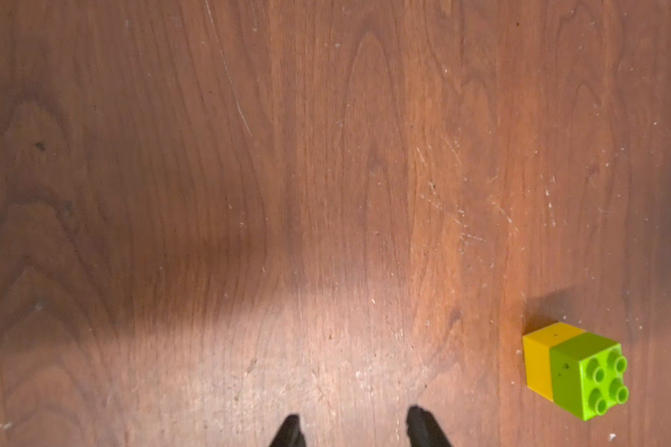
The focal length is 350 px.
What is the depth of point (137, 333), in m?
0.140
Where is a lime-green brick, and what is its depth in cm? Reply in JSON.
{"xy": [588, 364], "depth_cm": 18.4}
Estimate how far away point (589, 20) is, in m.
0.212
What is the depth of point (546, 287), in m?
0.212
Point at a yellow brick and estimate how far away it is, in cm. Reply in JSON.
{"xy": [540, 341], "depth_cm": 20.2}
